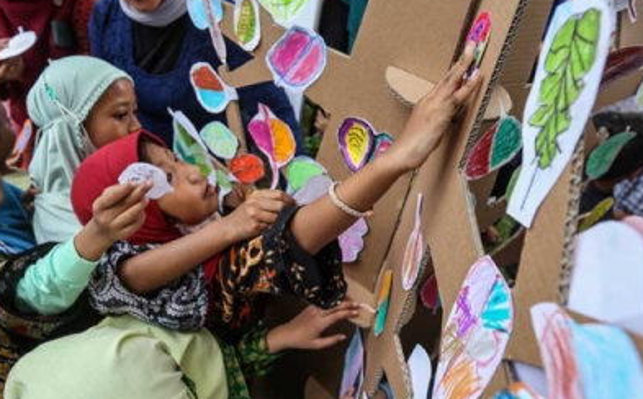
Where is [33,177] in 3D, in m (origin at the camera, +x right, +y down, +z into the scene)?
(-0.68, -0.05, 1.20)

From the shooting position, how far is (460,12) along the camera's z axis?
613 mm

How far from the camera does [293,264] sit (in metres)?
0.76

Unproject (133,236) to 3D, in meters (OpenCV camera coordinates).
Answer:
(-0.32, 0.06, 0.87)

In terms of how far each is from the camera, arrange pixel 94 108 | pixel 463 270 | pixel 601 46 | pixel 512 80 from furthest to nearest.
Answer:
pixel 94 108 → pixel 512 80 → pixel 463 270 → pixel 601 46

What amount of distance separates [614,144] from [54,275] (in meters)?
0.88

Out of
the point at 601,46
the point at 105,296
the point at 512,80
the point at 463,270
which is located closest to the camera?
the point at 601,46

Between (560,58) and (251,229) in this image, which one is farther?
(251,229)

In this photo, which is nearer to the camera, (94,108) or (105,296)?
(105,296)

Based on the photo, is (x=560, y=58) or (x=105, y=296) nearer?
(x=560, y=58)

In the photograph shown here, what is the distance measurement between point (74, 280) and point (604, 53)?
29.5 inches

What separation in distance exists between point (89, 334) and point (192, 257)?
0.17 m

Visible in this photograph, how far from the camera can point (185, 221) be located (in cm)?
88

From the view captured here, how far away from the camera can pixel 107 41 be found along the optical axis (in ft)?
4.30

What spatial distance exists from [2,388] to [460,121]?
771 millimetres

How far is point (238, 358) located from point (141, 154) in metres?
0.41

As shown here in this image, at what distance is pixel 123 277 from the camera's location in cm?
81

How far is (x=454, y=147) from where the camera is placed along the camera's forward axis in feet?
1.93

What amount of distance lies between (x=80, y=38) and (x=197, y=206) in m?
1.17

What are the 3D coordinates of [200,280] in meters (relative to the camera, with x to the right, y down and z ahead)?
(-0.20, 0.13, 0.84)

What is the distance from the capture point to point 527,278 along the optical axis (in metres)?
0.38

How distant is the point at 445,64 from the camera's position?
2.14ft

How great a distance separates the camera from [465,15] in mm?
610
